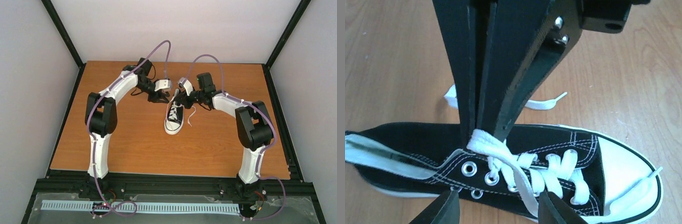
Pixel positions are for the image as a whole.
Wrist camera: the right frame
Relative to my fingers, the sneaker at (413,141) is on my left.
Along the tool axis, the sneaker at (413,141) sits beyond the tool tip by 8.9 centimetres.
